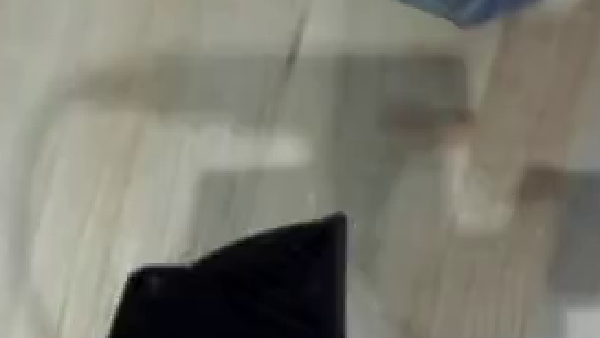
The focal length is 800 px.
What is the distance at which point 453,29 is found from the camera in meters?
0.369

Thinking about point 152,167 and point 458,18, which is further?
point 152,167

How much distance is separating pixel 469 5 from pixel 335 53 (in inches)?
2.69

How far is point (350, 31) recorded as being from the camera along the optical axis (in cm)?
36.9

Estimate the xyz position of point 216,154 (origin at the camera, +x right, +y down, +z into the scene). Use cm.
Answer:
(-3.8, -0.6, 36.9)

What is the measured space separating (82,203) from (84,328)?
0.057 metres

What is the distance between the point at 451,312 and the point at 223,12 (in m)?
0.174

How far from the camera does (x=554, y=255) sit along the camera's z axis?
366 mm

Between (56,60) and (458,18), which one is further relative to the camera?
(56,60)

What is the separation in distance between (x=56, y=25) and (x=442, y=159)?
0.613 ft

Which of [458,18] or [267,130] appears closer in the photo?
[458,18]

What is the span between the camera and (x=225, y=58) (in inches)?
14.56

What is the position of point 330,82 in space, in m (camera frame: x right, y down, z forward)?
(0.015, -0.040, 0.369)

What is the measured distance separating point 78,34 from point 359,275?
0.169 meters

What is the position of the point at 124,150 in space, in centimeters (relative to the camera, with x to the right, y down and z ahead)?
(-7.9, -0.8, 37.0)

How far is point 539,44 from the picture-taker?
368 millimetres

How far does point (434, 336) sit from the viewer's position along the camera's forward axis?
366 mm

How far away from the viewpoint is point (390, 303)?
1.202ft

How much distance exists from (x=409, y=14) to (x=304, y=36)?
50 millimetres

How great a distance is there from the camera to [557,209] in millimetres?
366

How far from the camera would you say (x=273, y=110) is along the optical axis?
14.53 inches
